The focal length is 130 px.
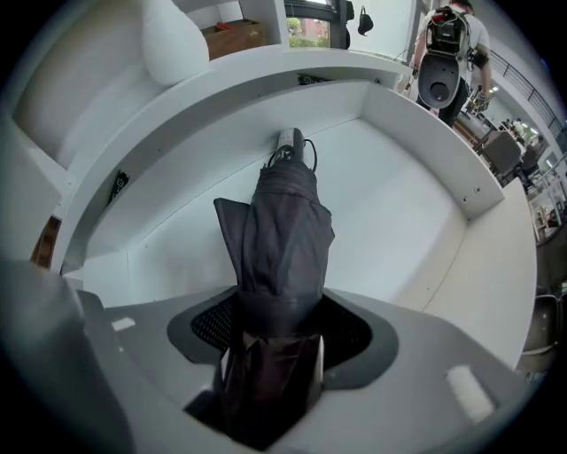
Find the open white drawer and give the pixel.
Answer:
[443,150]

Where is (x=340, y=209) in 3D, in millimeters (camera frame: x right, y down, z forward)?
(84, -20, 187)

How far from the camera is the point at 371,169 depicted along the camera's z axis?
0.202 metres

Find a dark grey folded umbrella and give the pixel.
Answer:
[282, 231]

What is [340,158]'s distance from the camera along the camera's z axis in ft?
0.703

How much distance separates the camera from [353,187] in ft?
0.638

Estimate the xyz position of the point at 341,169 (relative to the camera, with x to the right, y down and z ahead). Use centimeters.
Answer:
(9.9, -9.0, 20.7)

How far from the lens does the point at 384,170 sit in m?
0.199

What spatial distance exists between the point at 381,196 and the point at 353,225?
0.249 ft

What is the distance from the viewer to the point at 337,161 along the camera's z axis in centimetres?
21.2

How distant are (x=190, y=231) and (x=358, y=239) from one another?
0.831 ft

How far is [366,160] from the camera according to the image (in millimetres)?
208

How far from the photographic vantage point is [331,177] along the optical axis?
0.669 ft

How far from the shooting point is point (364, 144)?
0.221 metres

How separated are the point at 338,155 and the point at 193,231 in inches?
10.99
